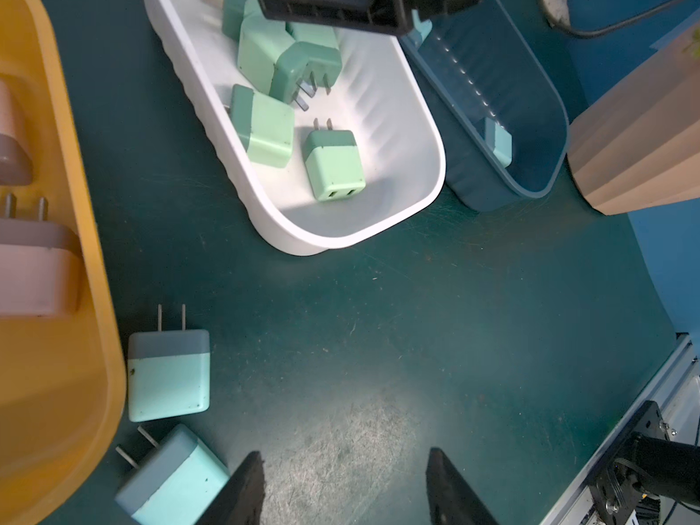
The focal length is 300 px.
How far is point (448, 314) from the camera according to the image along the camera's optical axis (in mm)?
291

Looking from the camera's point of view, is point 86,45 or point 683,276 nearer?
point 86,45

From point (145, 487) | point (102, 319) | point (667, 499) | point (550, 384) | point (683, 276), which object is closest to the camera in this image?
point (102, 319)

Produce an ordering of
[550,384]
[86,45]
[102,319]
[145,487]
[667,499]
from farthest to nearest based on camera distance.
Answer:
[667,499] → [550,384] → [86,45] → [145,487] → [102,319]

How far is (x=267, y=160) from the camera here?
22.7 centimetres

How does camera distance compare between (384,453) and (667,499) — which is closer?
(384,453)

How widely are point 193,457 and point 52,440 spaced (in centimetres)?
7.3

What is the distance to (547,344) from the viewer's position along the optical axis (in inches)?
13.83

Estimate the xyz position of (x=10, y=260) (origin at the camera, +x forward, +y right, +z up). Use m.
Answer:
(0.140, -0.163, 0.001)

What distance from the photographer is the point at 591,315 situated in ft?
1.326

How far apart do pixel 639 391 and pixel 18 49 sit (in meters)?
0.717

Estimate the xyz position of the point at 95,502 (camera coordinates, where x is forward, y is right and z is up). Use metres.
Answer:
(0.153, -0.140, -0.123)

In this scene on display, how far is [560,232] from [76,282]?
1.638 ft

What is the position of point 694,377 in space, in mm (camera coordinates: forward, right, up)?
(517, 604, -188)

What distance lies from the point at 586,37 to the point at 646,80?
21.2cm

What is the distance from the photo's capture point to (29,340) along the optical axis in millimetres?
154

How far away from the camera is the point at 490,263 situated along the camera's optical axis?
13.10 inches

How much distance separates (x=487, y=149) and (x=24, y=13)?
11.70 inches

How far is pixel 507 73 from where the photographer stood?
0.358m

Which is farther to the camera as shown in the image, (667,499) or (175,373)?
(667,499)

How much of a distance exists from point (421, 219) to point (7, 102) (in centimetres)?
29.0

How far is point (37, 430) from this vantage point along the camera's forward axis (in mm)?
147

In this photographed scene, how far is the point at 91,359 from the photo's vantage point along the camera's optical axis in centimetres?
16.3
